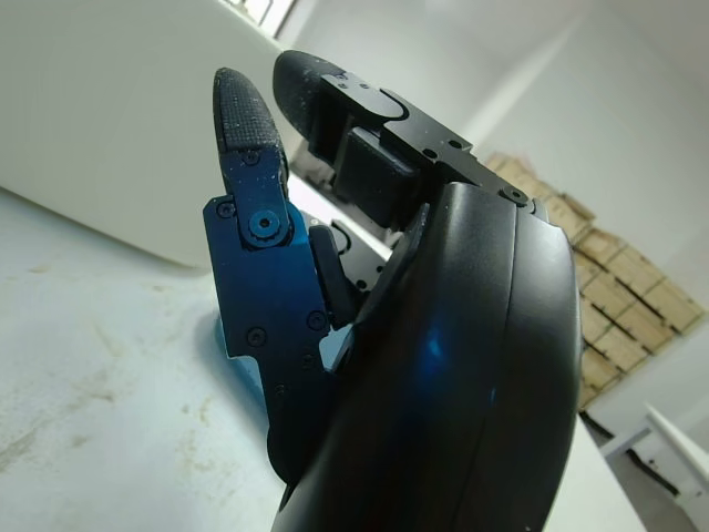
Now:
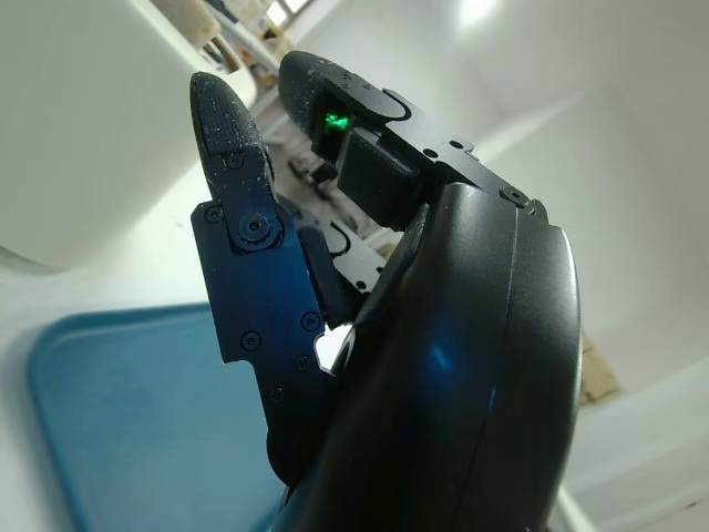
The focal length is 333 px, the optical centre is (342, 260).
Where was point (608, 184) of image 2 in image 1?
[634, 106]
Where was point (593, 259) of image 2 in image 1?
[639, 187]
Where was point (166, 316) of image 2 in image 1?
hidden
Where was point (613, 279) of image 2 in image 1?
[666, 202]
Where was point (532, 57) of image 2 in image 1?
[516, 3]
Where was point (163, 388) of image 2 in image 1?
hidden
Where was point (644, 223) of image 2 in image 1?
[682, 135]
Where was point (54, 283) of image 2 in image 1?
[202, 283]
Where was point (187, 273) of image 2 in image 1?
hidden
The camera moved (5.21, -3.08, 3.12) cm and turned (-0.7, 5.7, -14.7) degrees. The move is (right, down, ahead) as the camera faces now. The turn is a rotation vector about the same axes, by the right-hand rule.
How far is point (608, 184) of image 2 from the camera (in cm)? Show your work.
In image 1: (634, 106)
Lens distortion: small
Corrected for the turn = (634, 106) rotated by (0.7, -5.7, 14.7) degrees = (608, 183)
Parallax in y = 183 - 184 = -1 px, too small to triangulate
Estimated depth: about 292.7 cm
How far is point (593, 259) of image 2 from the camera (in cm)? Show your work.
In image 1: (639, 187)
Lens distortion: small
Corrected for the turn = (639, 187) rotated by (0.7, -5.7, 14.7) degrees = (593, 257)
Parallax in y = 257 - 259 = -2 px, too small to triangulate
Estimated depth: about 301.9 cm
